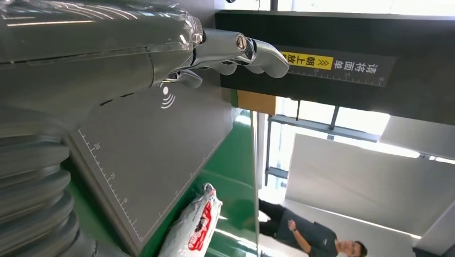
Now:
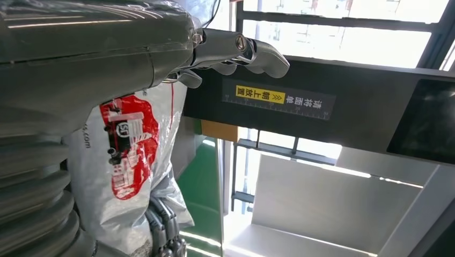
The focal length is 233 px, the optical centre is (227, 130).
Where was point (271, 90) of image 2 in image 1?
[317, 55]
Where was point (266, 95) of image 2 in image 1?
[311, 61]
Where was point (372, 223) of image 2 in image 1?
[417, 205]
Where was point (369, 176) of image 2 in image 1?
[417, 155]
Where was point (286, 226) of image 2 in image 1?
[321, 203]
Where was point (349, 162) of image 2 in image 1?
[394, 138]
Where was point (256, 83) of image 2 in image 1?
[298, 48]
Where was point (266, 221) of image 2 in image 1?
[301, 198]
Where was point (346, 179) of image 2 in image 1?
[390, 157]
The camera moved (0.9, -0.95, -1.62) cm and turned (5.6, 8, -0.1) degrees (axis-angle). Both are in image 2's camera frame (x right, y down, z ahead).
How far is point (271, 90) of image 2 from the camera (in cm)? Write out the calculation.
Same point in image 1: (317, 55)
Lens distortion: small
Without the rotation = (317, 55) rotated by (-5.6, -8, 0.1) degrees = (280, 82)
Shift in x = 280 - 271 = 9 px, too small to triangulate
Depth by eye ≈ 34.6 cm
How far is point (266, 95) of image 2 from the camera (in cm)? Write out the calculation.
Same point in image 1: (311, 61)
Lens distortion: small
Without the rotation = (311, 61) rotated by (-5.6, -8, 0.1) degrees = (274, 87)
Shift in x = 274 - 266 = 8 px, too small to triangulate
Depth by eye ≈ 35.2 cm
